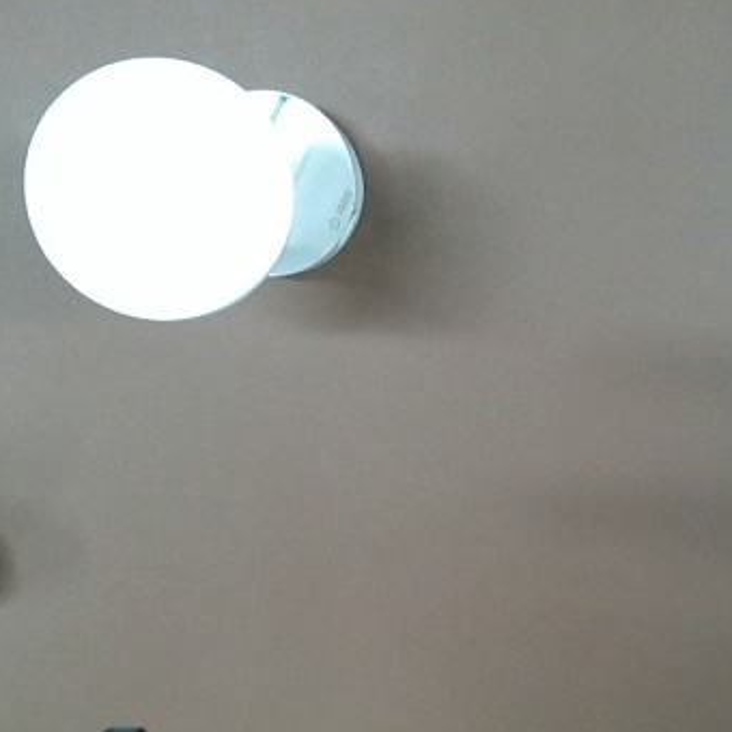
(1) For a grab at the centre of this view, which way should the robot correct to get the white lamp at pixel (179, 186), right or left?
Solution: Left
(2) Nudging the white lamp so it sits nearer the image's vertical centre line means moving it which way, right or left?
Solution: Right
